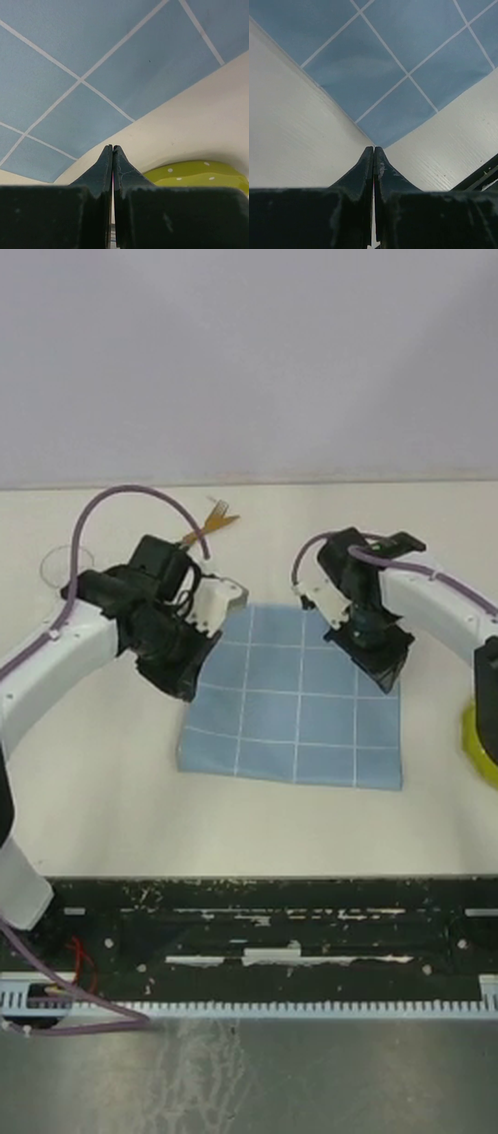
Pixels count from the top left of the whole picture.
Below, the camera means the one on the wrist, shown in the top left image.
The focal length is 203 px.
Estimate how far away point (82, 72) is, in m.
0.146
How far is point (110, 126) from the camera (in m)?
0.193
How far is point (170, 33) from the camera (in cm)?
12.9
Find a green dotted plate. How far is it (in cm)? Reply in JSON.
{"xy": [198, 174], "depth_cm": 23.1}
